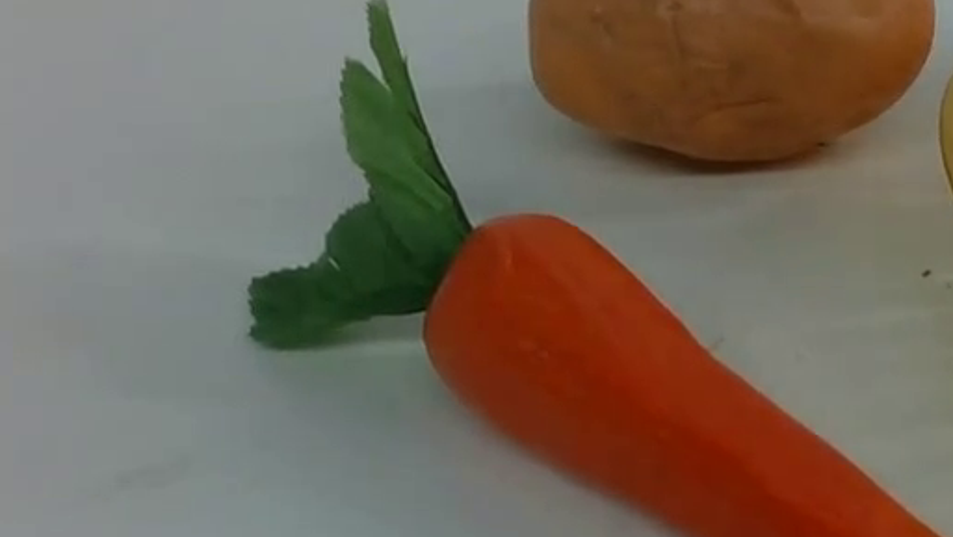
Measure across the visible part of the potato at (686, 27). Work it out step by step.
Physical span ≈ 9.2 cm
Edges: (528, 27), (933, 27)
Span in the image = 933 − 528 = 405 px
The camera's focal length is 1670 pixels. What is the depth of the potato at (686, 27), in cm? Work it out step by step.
Distance from the camera = focal length × physical span ÷ span in the image = 1670 × 9.2 ÷ 405 = 37.9 cm
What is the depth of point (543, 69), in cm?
39.2
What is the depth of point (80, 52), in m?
0.449
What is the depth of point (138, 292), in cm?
36.9
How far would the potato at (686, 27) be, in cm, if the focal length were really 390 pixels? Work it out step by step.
Distance from the camera = focal length × physical span ÷ span in the image = 390 × 9.2 ÷ 405 = 8.9 cm
